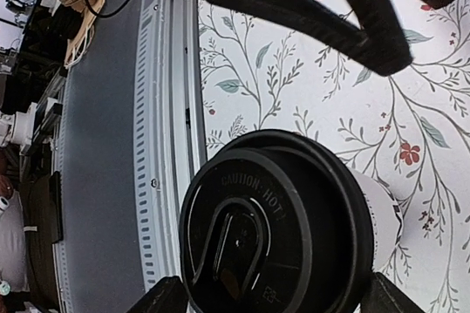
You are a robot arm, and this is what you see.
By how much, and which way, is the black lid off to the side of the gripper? right by 2 millimeters
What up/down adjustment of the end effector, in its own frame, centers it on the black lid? up by 21 millimeters
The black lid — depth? roughly 93 millimeters
